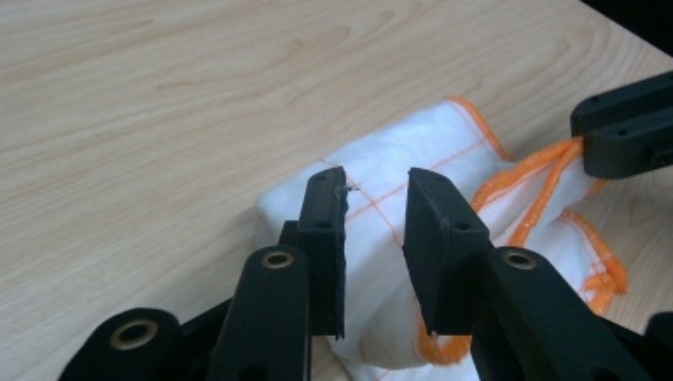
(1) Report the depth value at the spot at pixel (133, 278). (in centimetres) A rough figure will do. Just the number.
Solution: 15
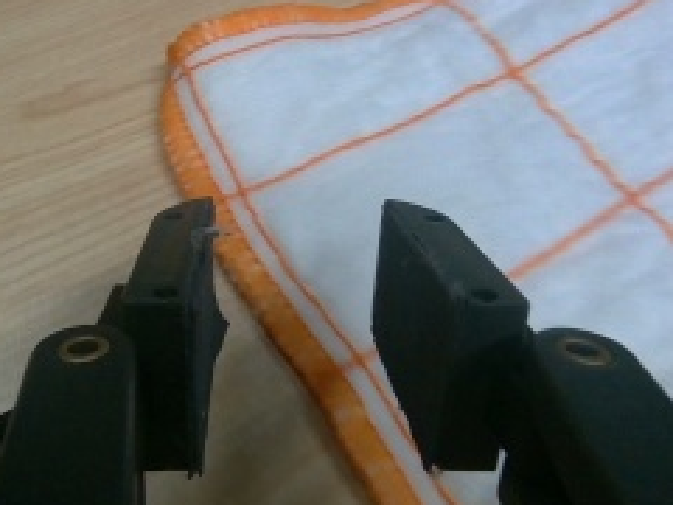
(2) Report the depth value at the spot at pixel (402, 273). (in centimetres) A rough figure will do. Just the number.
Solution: 9
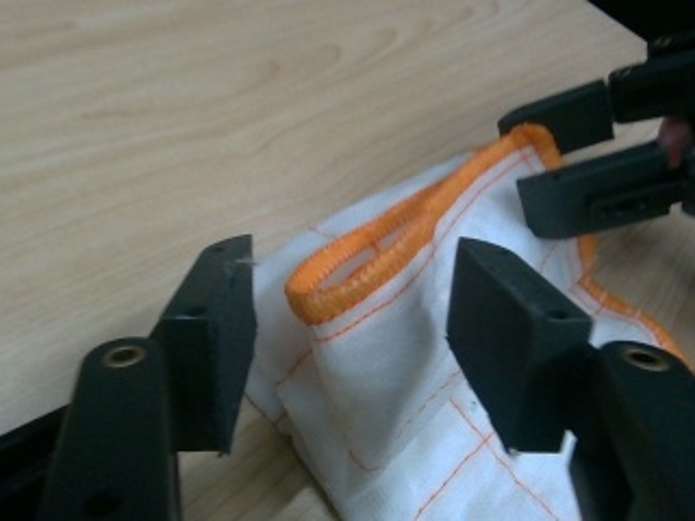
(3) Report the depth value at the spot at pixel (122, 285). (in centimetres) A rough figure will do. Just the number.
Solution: 15
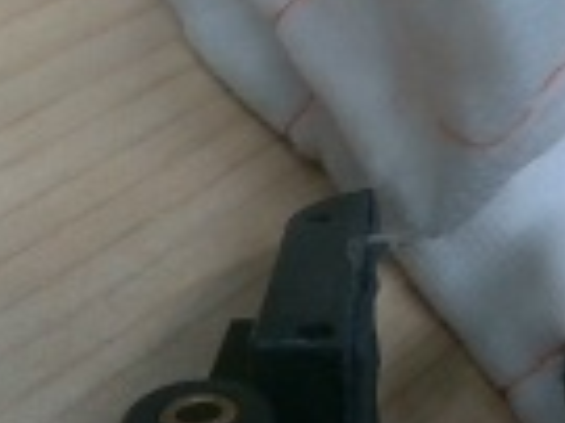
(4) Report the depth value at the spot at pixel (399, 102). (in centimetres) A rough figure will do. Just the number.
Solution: 10
